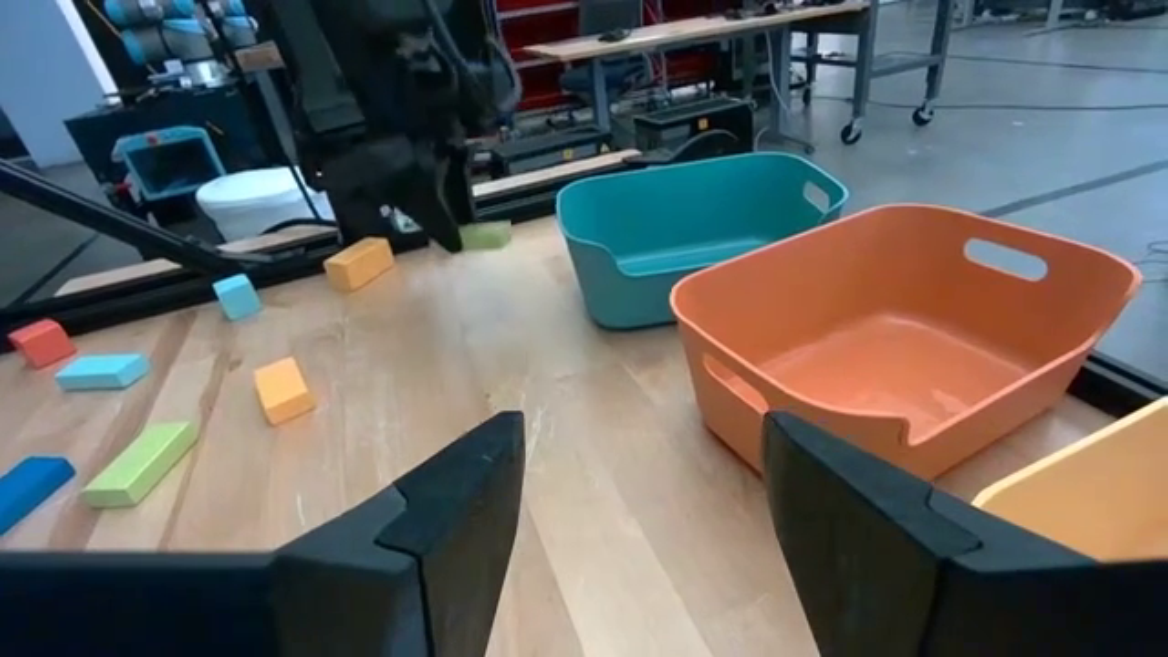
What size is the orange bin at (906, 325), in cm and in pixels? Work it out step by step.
True size ≈ 21.5 cm
Edges: (704, 413), (1126, 262)
Apparent size = √((1126 - 704)² + (413 - 262)²) = 448 px
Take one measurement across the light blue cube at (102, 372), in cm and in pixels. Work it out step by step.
True size ≈ 7.0 cm
Edges: (57, 372), (146, 372)
Apparent size = 146 - 57 = 89 px
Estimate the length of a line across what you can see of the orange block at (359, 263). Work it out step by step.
True size ≈ 6.8 cm
Edges: (329, 280), (390, 247)
Apparent size = √((390 - 329)² + (280 - 247)²) = 69 px
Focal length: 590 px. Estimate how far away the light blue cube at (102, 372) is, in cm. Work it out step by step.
Depth = focal length × true size / apparent size = 590 × 7.0 / 89 = 46.4 cm
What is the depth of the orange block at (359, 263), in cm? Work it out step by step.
Depth = focal length × true size / apparent size = 590 × 6.8 / 69 = 58.1 cm
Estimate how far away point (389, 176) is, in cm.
38.9
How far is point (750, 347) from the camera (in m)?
0.371
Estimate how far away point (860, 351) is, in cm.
38.2
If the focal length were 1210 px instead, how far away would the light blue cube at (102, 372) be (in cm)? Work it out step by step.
Depth = focal length × true size / apparent size = 1210 × 7.0 / 89 = 95.2 cm
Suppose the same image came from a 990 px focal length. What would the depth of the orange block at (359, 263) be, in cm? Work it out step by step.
Depth = focal length × true size / apparent size = 990 × 6.8 / 69 = 97.6 cm
